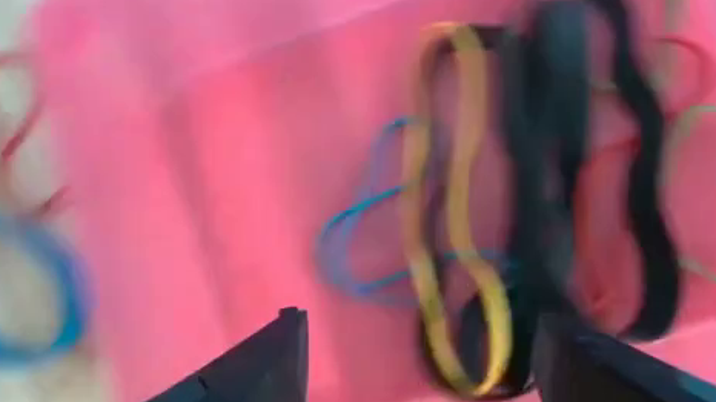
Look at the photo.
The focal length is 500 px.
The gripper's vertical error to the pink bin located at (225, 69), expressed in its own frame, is 5.0 cm up.
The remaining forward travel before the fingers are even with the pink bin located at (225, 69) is 13.8 cm.
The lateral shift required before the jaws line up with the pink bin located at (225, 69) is 7.9 cm to the left.
